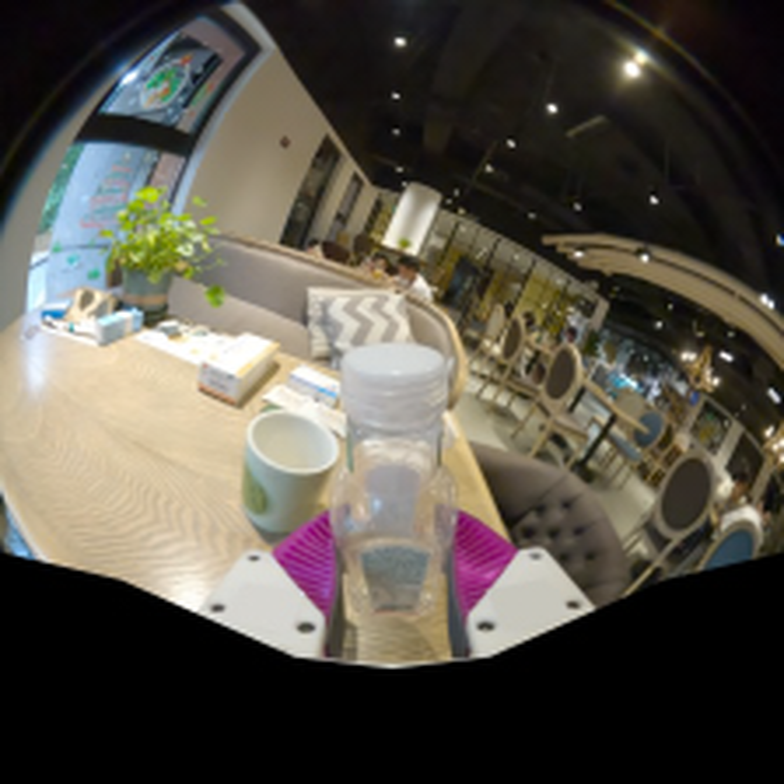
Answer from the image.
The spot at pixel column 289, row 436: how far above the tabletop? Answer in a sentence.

It's 74 mm up.

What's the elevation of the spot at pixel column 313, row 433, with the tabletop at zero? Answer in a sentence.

Its height is 87 mm.

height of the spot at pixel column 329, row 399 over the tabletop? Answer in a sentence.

It's 16 mm up.

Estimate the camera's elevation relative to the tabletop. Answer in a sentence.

The camera is at 265 mm.

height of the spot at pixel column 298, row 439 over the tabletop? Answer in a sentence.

Its height is 73 mm.

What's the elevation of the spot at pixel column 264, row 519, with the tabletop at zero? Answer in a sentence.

Its height is 24 mm.

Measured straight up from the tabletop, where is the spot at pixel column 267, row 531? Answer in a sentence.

Its height is 0 mm.

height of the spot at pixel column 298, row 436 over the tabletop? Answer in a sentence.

Its height is 76 mm.

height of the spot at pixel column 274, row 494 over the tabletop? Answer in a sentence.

Its height is 65 mm.

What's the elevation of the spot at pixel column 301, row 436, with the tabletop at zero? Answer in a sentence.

Its height is 77 mm.

